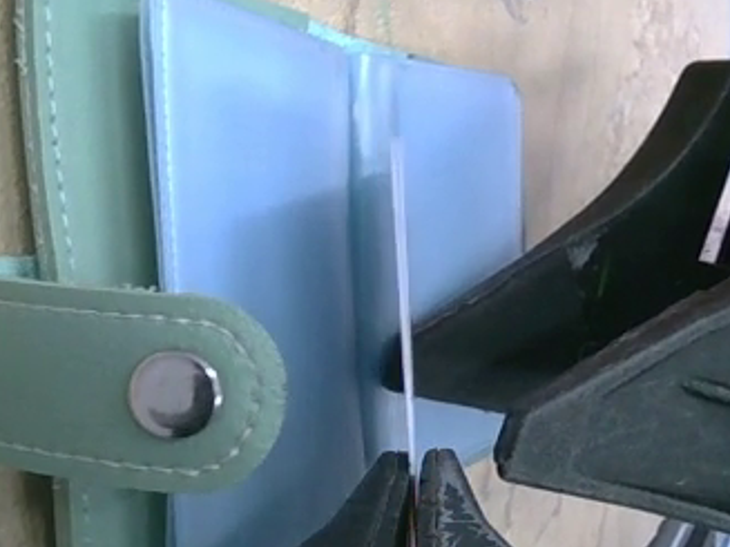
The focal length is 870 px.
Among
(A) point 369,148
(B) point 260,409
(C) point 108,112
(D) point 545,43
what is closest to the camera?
(B) point 260,409

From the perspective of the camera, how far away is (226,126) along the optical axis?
13.7cm

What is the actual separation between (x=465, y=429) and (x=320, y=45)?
9.8 centimetres

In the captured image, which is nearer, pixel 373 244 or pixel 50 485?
pixel 50 485

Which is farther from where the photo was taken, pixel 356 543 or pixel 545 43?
pixel 545 43

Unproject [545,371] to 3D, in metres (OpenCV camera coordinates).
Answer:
(0.042, 0.023, 0.199)

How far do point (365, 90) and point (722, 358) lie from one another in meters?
0.087

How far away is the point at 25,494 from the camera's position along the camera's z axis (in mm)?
123

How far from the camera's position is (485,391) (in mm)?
194

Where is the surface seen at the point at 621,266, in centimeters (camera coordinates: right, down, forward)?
(6.2, -0.2, 20.3)

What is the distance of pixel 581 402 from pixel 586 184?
18.9 cm

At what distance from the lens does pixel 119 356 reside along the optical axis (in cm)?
9.8

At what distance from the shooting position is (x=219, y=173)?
0.136m

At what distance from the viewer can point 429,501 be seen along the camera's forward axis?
0.371ft

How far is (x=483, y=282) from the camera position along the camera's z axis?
0.197 meters

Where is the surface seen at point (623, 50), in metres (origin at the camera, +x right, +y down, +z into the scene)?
(0.106, -0.091, 0.349)

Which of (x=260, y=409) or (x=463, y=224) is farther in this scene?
(x=463, y=224)

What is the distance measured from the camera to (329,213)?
16.6 centimetres

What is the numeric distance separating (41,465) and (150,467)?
0.015m

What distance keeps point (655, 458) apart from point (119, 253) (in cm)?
9.4

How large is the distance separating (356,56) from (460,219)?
0.048 m

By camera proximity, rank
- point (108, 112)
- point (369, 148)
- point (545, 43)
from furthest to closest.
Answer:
point (545, 43) > point (369, 148) > point (108, 112)

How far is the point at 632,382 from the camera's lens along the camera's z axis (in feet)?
0.468
